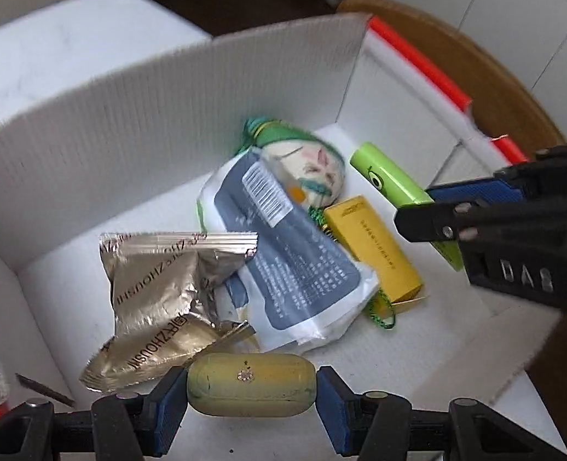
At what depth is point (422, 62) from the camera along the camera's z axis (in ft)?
0.771

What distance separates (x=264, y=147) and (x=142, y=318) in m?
0.127

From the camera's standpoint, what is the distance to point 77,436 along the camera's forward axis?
3.19 inches

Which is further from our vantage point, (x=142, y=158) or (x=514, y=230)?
(x=142, y=158)

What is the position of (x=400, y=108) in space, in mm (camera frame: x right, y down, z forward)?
(82, -86, 271)

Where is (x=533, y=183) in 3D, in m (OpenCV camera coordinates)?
(0.119, -0.025, 0.169)

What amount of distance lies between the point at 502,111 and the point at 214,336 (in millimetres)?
422

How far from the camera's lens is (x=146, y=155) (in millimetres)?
239

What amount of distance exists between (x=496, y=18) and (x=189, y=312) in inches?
69.66

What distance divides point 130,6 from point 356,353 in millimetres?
446

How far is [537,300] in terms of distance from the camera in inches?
4.09

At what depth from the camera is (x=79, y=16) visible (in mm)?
395

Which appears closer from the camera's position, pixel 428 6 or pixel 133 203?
pixel 133 203

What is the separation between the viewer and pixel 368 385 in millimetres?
229

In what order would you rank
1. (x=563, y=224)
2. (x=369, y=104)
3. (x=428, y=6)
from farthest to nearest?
(x=428, y=6)
(x=369, y=104)
(x=563, y=224)

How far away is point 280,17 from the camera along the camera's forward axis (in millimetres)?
1848

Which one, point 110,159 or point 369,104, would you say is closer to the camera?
point 110,159

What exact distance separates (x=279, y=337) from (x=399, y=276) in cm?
7.9

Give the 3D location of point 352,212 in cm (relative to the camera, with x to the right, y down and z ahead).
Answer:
(4.3, -1.1, 25.4)

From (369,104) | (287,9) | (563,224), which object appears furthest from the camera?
(287,9)

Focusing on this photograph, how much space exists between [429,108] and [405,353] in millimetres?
158

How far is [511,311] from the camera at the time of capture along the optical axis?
0.238 m

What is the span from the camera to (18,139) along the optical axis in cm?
16.7
